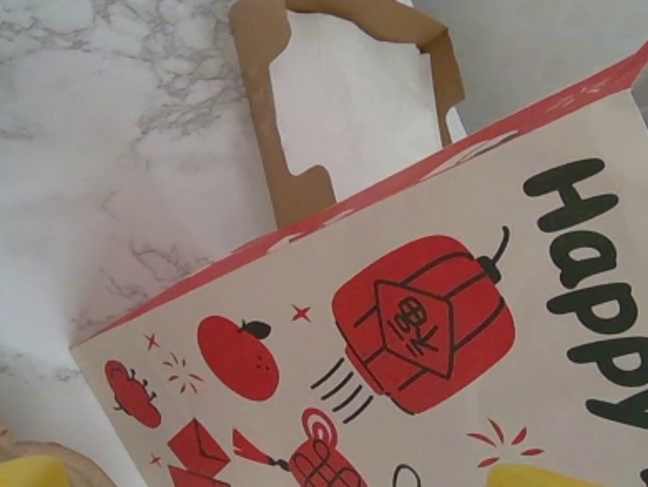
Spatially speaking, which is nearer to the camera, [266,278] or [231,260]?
[266,278]

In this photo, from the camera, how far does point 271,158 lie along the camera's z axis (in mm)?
443

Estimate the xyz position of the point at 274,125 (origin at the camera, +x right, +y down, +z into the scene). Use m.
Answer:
(-0.033, -0.078, 0.440)

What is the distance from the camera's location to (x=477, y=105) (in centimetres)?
73.2

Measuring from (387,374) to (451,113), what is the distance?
0.465m

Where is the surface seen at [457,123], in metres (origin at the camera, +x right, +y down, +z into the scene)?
(0.126, -0.113, 0.641)

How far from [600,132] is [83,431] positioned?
260 millimetres

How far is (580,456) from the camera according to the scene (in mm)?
173

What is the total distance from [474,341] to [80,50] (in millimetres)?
300

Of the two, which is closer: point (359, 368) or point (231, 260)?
point (359, 368)

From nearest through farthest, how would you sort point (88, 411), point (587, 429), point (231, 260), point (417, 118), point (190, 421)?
point (587, 429) → point (231, 260) → point (190, 421) → point (88, 411) → point (417, 118)

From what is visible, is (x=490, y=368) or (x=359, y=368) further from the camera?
(x=359, y=368)

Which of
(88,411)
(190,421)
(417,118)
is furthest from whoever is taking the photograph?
(417,118)

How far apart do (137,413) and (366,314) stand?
0.148 meters

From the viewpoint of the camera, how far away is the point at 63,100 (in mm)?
356

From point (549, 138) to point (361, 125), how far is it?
0.354 metres

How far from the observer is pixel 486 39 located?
71.6 cm

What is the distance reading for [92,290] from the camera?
1.082ft

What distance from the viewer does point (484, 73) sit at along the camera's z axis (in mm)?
723

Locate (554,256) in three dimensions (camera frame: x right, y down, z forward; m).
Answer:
(0.056, 0.004, 0.164)

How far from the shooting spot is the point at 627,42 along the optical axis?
0.633m

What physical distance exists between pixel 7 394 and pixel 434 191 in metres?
0.220

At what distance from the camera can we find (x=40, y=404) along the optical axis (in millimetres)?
292
